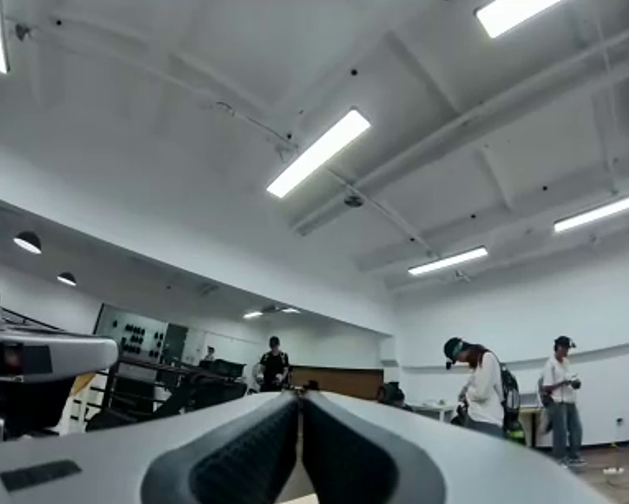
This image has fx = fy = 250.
<question>the depth at the point at (251, 280)?</question>
<answer>11.0 feet</answer>
<question>the depth at the point at (397, 376)?</question>
<answer>15.4 feet</answer>
<question>the depth at the point at (232, 218)?</question>
<answer>11.4 feet</answer>
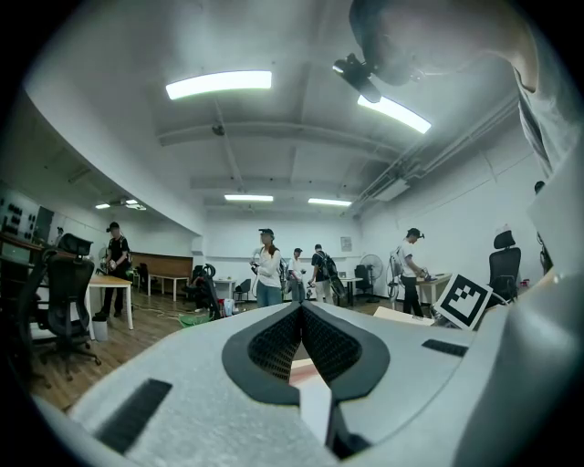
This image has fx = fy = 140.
<question>the depth at the point at (334, 257)?</question>
<answer>15.5 feet</answer>
<question>the depth at the point at (289, 124)?</question>
<answer>6.5 feet</answer>
<question>the depth at the point at (217, 171)?</question>
<answer>10.2 feet</answer>
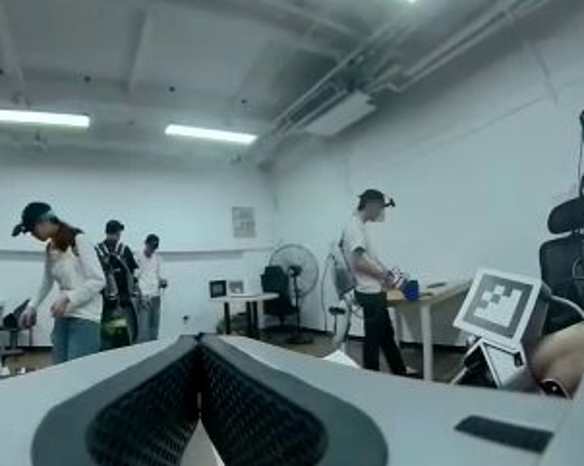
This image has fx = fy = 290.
<question>the depth at the point at (115, 161)?</question>
<answer>12.5 feet</answer>
<question>the depth at the point at (202, 18)?</question>
<answer>6.9 feet</answer>
<question>the depth at the point at (118, 37)?</question>
<answer>7.1 feet</answer>
